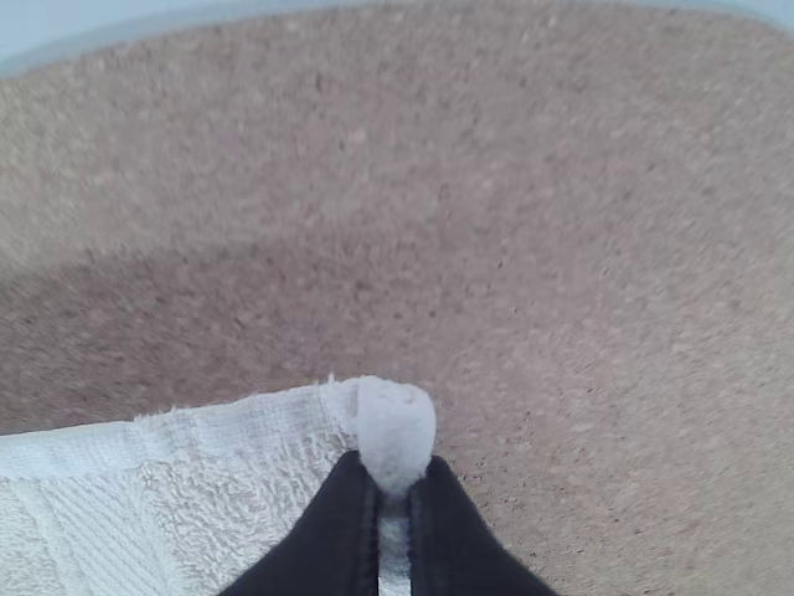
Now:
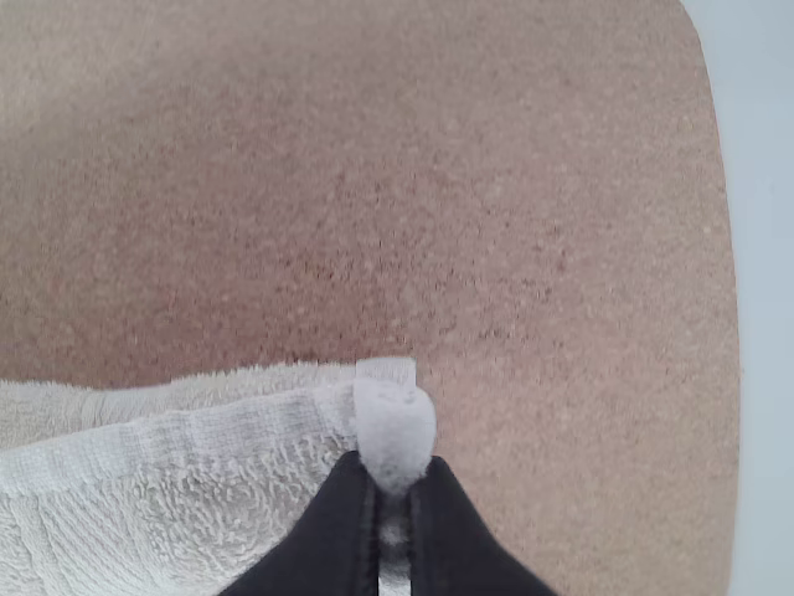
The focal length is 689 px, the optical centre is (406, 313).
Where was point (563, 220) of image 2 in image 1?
[706, 512]
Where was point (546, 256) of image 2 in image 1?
[680, 559]
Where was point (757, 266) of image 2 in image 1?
out of view
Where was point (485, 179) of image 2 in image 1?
[619, 480]
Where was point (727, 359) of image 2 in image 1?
out of view
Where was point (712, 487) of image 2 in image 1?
out of view
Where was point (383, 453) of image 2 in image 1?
moved
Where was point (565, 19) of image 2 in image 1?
[736, 203]
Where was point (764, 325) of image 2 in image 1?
out of view
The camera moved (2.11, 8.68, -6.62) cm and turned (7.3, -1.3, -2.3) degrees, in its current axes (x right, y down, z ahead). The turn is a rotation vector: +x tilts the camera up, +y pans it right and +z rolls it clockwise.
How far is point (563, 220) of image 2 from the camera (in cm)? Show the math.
Match in image 1: (706, 512)
Lens distortion: too large to triangulate
Estimated depth ≈ 18.5 cm
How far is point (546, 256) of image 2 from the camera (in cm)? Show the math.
Match in image 1: (680, 559)
Lens distortion: too large to triangulate
Estimated depth ≈ 18.4 cm
